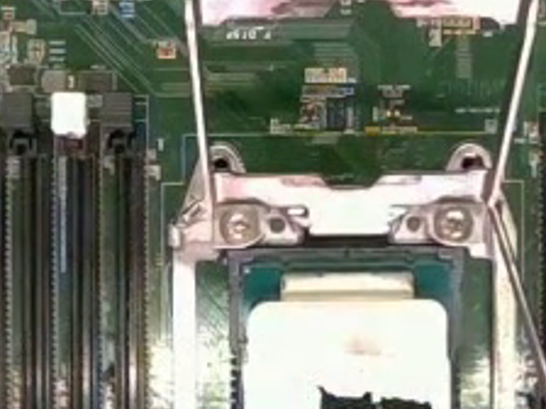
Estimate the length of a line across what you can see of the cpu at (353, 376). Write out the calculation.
Real span ≈ 4.5 cm
Endpoints: (243, 383), (452, 371)
Apparent span = √((452 - 243)² + (383 - 371)²) = 209 px
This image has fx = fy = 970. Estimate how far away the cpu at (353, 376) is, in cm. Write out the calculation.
Distance from the camera = focal length × real span / apparent span = 970 × 4.5 / 209 = 20.9 cm
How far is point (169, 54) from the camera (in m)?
0.216
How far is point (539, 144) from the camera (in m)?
0.218
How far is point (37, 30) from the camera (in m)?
0.216
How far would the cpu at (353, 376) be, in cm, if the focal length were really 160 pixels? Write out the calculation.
Distance from the camera = focal length × real span / apparent span = 160 × 4.5 / 209 = 3.4 cm
